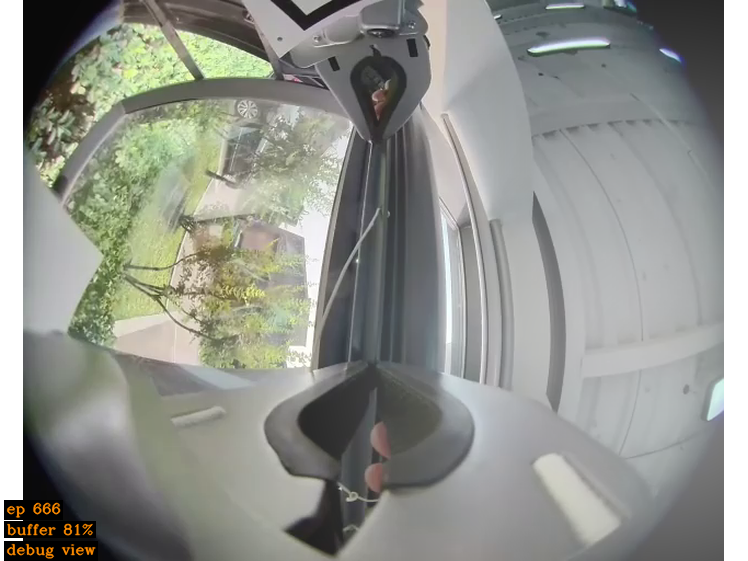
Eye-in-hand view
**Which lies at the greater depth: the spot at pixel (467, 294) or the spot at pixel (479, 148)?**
The spot at pixel (467, 294).

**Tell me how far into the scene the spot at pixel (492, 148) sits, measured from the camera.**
About 34.0 centimeters.

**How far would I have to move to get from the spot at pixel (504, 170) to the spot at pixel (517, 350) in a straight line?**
About 67.1 centimeters.

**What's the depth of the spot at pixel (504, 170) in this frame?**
About 39.9 centimeters.

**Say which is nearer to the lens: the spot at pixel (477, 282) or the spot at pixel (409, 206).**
The spot at pixel (409, 206).

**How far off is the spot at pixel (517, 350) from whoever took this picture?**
About 51.4 centimeters.

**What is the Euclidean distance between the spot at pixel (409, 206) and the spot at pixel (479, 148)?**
About 46.0 centimeters.

